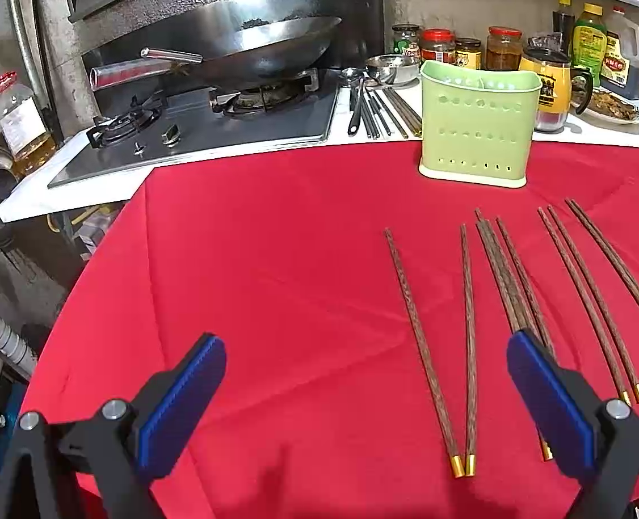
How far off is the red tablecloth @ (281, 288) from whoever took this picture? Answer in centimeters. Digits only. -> 33
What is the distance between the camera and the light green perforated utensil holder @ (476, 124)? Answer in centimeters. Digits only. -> 35
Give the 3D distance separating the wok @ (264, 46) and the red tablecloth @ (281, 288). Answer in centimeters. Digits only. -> 41
